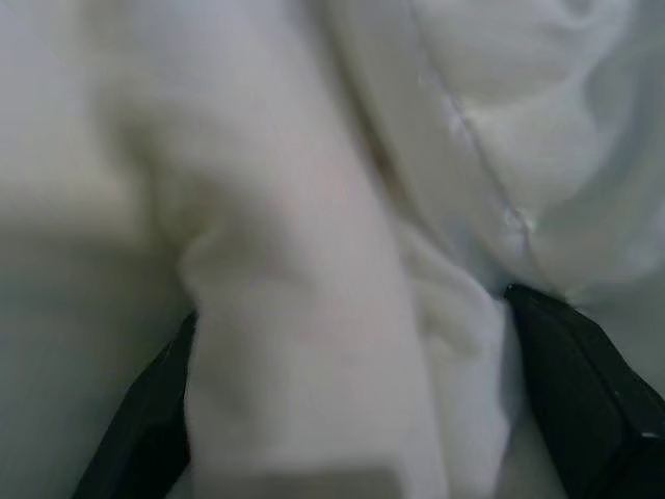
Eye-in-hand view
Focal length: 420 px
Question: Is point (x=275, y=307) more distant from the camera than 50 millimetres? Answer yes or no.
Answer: Yes.

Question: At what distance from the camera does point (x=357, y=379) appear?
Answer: Roughly 65 millimetres.

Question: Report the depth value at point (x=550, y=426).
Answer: Maybe 81 millimetres.

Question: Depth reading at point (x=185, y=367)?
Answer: Maybe 71 millimetres.

